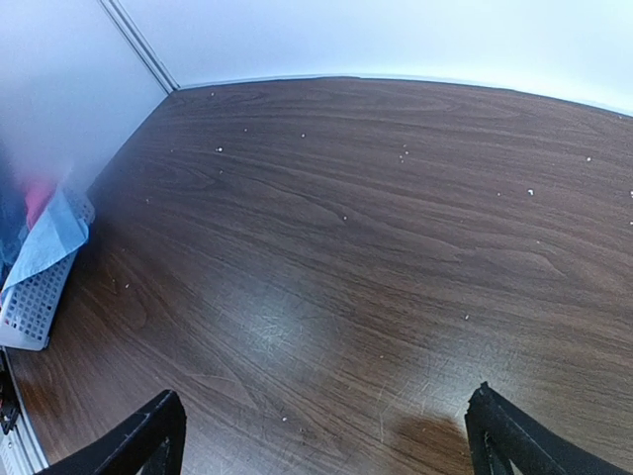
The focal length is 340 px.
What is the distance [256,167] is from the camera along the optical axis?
41.6cm

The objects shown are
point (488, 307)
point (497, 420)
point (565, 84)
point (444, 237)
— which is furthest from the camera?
point (565, 84)

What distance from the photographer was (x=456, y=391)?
20.6cm

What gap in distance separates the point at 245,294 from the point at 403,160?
209 mm

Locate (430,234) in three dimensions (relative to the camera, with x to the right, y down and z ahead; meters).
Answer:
(0.095, -0.001, 0.282)

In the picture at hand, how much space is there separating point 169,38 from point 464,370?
0.800 metres

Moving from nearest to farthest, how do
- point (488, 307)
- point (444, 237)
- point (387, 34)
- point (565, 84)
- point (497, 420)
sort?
point (497, 420) → point (488, 307) → point (444, 237) → point (565, 84) → point (387, 34)

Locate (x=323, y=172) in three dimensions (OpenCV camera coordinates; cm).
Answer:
(0.3, -7.0, 36.9)

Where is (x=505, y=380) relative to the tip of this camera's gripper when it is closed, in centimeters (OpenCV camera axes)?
(12.8, 4.7, 10.5)

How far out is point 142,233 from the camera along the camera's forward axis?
43.5 centimetres

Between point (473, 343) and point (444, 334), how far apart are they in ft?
0.076

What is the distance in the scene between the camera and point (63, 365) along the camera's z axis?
13.95 inches

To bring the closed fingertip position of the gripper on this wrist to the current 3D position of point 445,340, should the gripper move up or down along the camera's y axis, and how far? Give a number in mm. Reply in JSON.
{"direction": "down", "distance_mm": 23}

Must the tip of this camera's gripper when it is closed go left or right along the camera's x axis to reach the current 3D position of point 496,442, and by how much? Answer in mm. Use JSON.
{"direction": "right", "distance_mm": 48}

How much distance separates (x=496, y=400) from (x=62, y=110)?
85.1 cm

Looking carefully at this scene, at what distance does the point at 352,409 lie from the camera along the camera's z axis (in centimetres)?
22.5

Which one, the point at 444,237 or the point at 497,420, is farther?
the point at 444,237

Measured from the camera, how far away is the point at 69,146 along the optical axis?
1.953 ft

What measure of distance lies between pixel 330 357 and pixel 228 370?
96mm

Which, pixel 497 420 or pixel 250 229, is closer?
pixel 497 420

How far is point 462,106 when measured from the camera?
35.5 cm

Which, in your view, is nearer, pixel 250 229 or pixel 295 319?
pixel 295 319

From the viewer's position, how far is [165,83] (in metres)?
0.743

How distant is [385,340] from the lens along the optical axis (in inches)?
9.70

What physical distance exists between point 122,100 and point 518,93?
81.8cm

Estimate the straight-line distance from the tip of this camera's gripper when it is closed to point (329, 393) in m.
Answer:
0.159

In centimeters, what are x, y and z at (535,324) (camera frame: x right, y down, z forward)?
(15.9, 6.6, 20.9)
